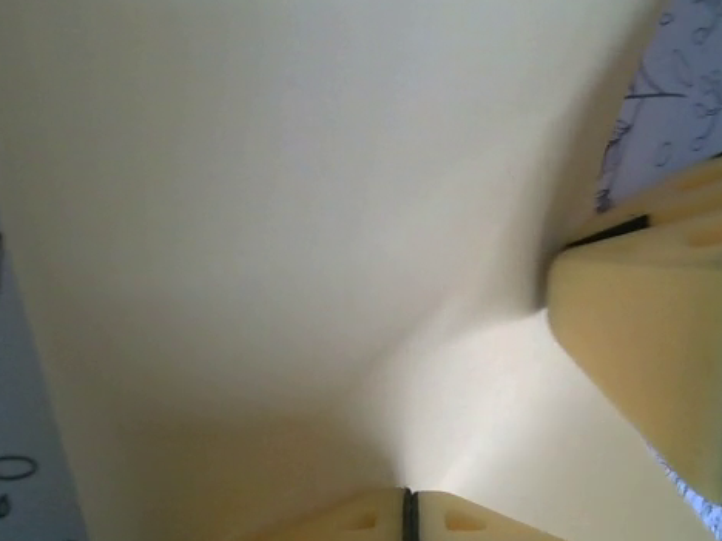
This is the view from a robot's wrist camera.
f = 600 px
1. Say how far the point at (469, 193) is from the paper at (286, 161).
3 cm.
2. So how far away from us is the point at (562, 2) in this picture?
9 cm.
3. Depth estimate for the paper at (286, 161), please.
7 cm.
